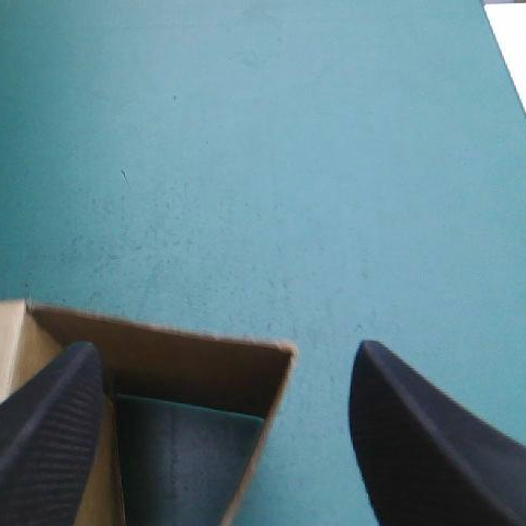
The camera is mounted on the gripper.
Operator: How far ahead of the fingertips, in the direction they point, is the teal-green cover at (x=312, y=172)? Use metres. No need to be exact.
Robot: 0.34
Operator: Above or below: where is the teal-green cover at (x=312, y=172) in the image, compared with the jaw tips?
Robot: above
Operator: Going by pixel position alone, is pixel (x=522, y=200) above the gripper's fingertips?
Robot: yes
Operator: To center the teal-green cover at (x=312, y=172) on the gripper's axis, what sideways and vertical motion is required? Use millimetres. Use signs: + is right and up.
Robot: [79, -36]
